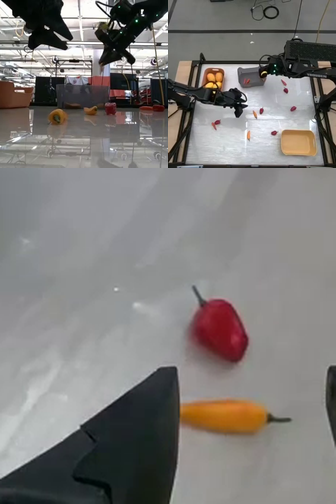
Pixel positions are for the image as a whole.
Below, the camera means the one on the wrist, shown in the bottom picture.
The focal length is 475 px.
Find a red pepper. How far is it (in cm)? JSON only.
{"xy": [221, 325], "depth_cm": 27.4}
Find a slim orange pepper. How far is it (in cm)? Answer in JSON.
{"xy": [224, 418], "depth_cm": 26.0}
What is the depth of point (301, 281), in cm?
33.4
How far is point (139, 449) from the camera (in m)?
0.07
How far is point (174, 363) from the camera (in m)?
0.28
